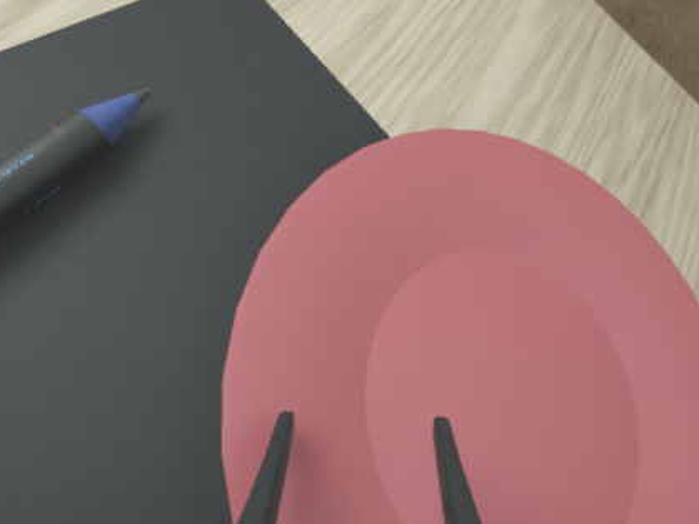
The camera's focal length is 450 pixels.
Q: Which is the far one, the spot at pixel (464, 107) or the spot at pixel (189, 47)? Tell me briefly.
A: The spot at pixel (464, 107) is farther.
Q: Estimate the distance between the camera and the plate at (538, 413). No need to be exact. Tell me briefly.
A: About 17 centimeters from the camera.
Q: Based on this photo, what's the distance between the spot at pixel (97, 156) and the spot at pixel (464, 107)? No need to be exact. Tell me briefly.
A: My estimate is 17 centimeters.
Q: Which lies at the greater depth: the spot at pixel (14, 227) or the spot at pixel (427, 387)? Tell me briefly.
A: The spot at pixel (427, 387) is further away.
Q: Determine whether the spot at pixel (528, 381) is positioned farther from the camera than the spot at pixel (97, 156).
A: yep
